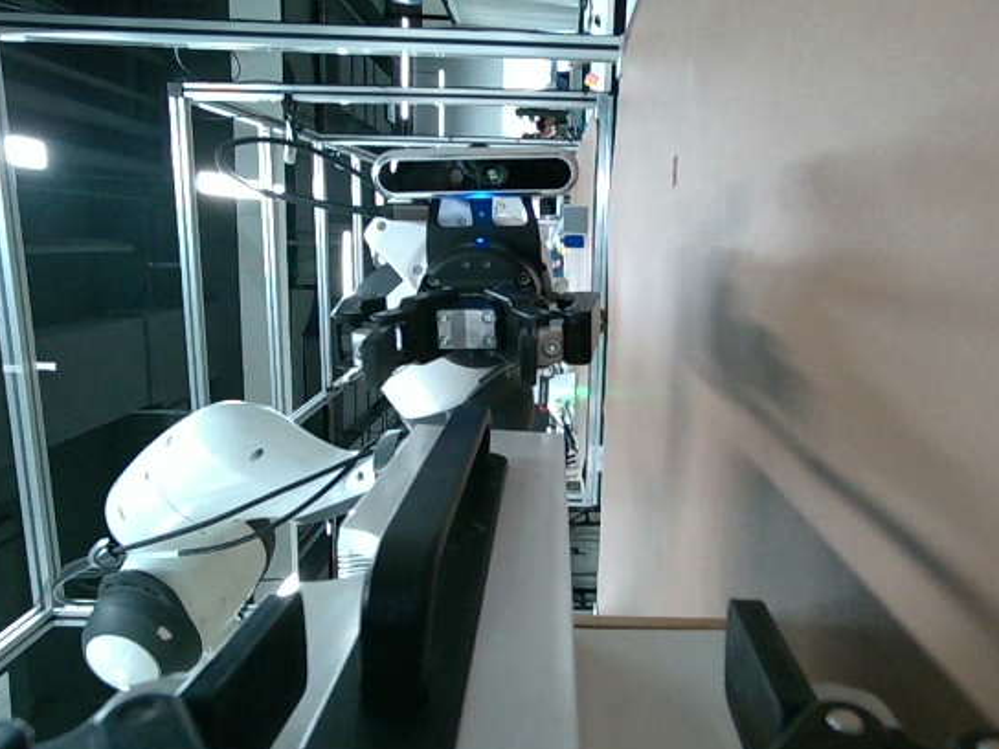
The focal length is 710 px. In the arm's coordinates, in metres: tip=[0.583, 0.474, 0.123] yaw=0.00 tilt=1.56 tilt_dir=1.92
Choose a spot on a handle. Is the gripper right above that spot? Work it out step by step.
Handle: pixel (417, 592)
Going straight down, the gripper lands at: (521, 612)
Error right in the image: about 0.007 m, ignoring height (the point only appears left of the landing spot because of the viewpoint)
Error up in the image: about 0.000 m
Image right, in the arm's axes = (cos(yaw), sin(yaw)) = (cos(0.00), sin(0.00)) = (1.000, 0.000)
Image up, in the arm's axes = (-sin(yaw), cos(yaw)) = (0.000, 1.000)
Move = error right * image right + error up * image up = 0.007 * (1.000, 0.000) + 0.000 * (0.000, 1.000) = (0.007, 0.000) m
New position = tip + move = (0.583, 0.474) + (0.007, 0.000) = (0.590, 0.474) m
Distance to move = sqrt(0.007^2 + 0.000^2) = 0.007 m
Lined up (within 0.02 m)? 0.007 < 0.02, so yes
